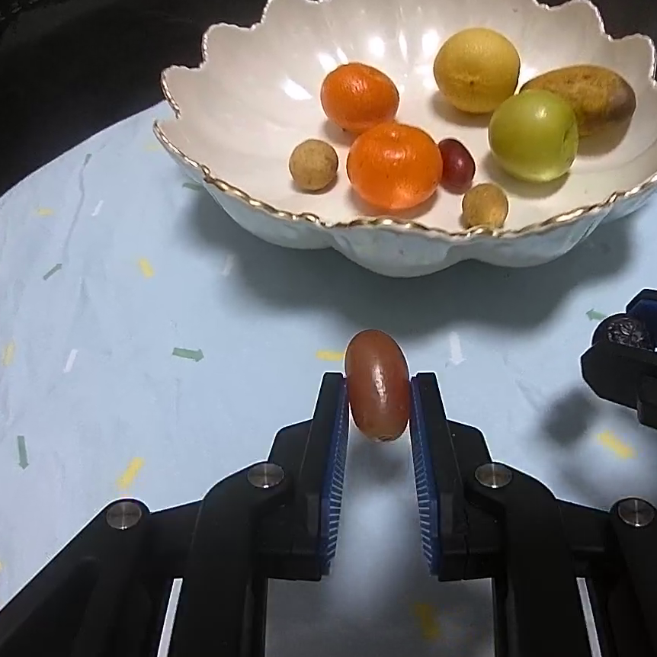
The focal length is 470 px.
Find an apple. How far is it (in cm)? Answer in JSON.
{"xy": [533, 136], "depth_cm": 21.3}
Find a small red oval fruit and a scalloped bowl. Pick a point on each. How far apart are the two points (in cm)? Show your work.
Small red oval fruit: pixel (378, 395), depth ~ 11.6 cm
Scalloped bowl: pixel (247, 56), depth ~ 28.3 cm
Offset across the image ~ 19.5 cm
Depth offset = 28.3 - 11.6 = 16.7 cm
Straight-line distance = sqrt(offset across the image**2 + depth offset**2) = sqrt(19.5**2 + 16.7**2) = 25.7 cm
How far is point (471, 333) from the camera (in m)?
0.196
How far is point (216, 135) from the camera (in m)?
0.238
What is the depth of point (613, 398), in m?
0.120
